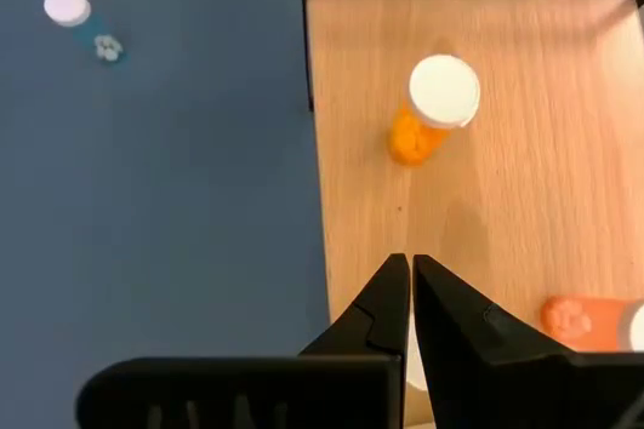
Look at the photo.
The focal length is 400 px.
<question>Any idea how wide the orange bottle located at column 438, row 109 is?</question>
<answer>~0.022 m.</answer>
